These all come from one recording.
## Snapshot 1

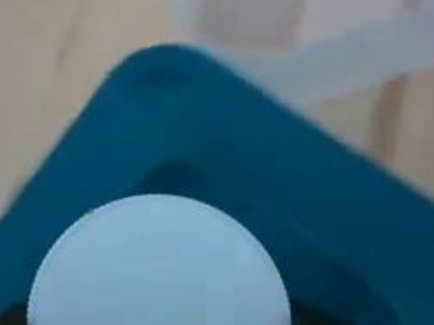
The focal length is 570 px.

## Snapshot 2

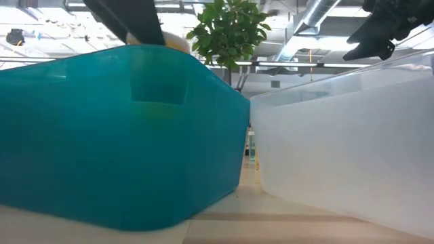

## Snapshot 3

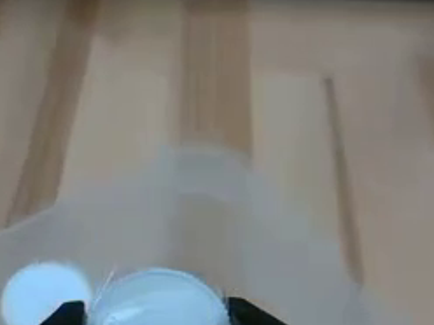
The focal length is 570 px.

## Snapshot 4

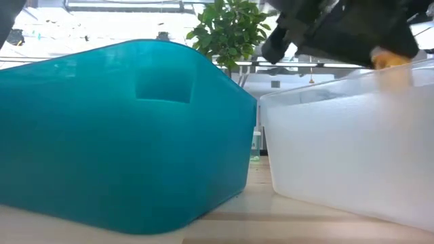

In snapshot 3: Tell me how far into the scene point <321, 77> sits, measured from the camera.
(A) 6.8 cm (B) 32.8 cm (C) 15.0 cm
B
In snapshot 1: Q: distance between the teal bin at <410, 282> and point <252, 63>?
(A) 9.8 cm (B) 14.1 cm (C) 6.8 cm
A
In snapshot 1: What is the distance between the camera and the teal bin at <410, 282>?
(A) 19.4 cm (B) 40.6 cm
A
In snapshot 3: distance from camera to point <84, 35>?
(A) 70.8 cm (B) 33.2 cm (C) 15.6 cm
B
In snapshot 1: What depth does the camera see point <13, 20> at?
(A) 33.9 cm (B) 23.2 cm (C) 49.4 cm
B
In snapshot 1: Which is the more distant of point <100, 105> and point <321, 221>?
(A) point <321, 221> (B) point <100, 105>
A
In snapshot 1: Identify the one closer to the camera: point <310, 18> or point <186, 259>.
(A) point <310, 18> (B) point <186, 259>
B
